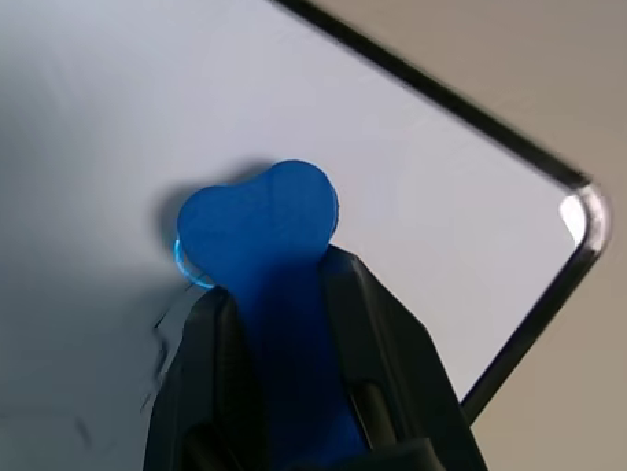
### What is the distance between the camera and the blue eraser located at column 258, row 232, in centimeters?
Estimated at 11.6 centimeters.

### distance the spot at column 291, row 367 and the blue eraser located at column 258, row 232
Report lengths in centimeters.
3.1 centimeters

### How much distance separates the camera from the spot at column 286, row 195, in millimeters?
Close to 118 millimeters.

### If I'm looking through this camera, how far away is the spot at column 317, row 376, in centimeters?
Its depth is about 12.1 centimeters.

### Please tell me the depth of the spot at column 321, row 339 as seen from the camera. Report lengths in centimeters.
The depth is 12.0 centimeters.

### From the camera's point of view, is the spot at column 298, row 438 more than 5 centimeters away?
Yes.

